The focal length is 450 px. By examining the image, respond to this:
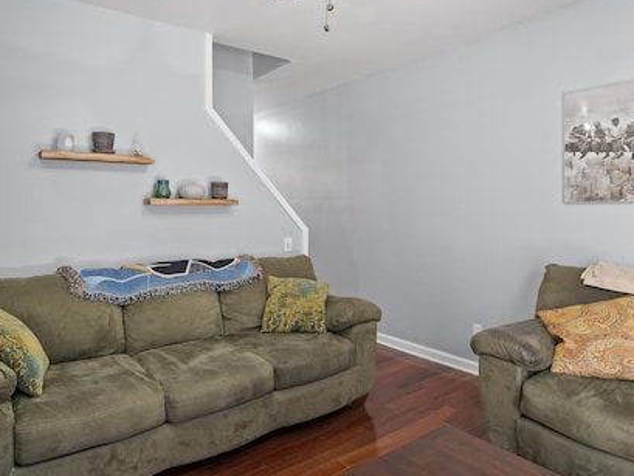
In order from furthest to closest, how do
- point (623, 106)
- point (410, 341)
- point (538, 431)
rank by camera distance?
point (410, 341) → point (623, 106) → point (538, 431)

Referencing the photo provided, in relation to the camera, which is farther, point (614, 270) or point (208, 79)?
point (208, 79)

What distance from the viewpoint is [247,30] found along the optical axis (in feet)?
11.2

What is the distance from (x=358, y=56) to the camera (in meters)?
3.94

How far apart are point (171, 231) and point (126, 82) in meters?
1.11

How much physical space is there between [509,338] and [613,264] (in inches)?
39.5

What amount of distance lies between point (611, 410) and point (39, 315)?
9.37 ft

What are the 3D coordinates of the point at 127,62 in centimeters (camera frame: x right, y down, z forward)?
(-134, -125, 320)

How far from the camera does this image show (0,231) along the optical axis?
9.24ft

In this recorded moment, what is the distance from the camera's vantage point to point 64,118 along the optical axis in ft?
9.85

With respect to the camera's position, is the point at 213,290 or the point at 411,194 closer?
the point at 213,290

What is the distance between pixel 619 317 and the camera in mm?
2363

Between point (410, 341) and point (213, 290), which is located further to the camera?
point (410, 341)

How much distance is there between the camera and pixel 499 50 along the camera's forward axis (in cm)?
338

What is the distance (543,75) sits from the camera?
3.14 metres

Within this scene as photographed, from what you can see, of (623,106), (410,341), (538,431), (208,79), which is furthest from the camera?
(410,341)

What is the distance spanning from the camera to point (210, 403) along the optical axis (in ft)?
7.69

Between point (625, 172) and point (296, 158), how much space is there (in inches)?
141

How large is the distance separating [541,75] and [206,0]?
2373mm

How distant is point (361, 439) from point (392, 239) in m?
2.10

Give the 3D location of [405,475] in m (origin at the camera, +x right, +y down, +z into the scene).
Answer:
(0.30, 0.79, 1.56)

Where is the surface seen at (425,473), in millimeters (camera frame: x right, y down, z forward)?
(367, 788, 1564)

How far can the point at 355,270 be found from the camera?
4.85 metres
